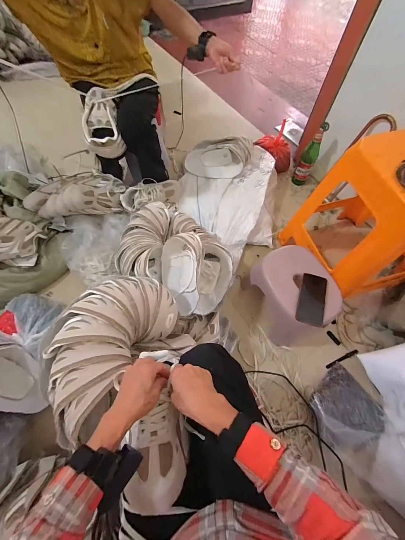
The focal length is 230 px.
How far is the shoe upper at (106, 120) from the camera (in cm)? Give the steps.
Endpoints: (91, 88), (109, 159)
Physical size ≈ 24.9 cm
Size in pixels = √((109 - 91)² + (159 - 88)²) = 73 px
Distance = focal length · physical size / size in pixels = 230 · 24.9 / 73 = 78.5 cm
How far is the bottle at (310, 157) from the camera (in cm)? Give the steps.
Endpoints: (326, 122), (295, 184)
Physical size ≈ 31.6 cm
Size in pixels = √((326 - 295)² + (184 - 122)²) = 69 px
Distance = focal length · physical size / size in pixels = 230 · 31.6 / 69 = 105.3 cm
